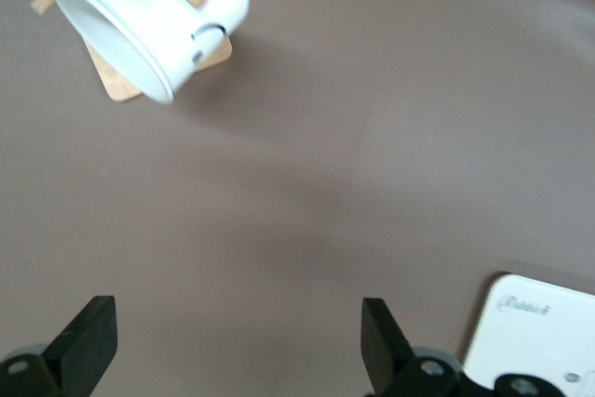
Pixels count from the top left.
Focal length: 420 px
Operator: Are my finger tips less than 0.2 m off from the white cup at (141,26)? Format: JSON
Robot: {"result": true}
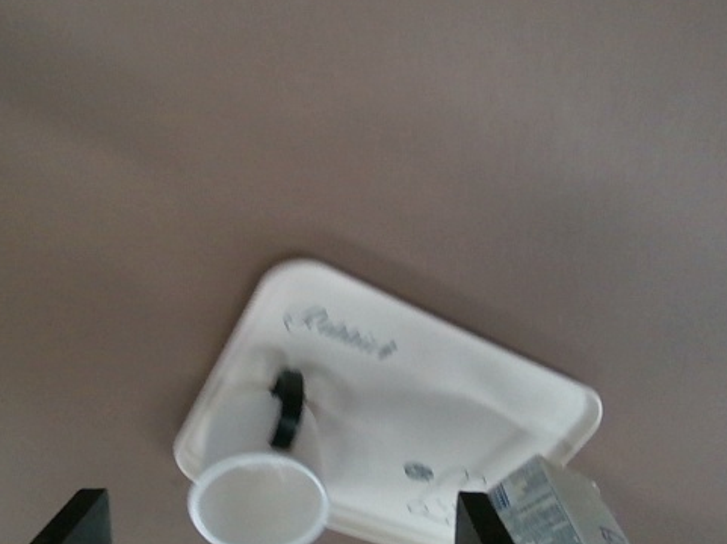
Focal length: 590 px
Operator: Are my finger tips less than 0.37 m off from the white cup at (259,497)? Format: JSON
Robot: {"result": true}
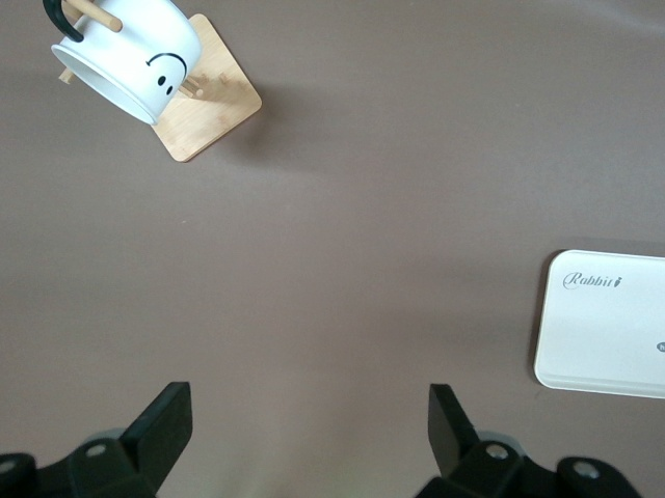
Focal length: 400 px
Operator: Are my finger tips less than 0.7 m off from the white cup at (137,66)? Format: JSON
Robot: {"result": true}
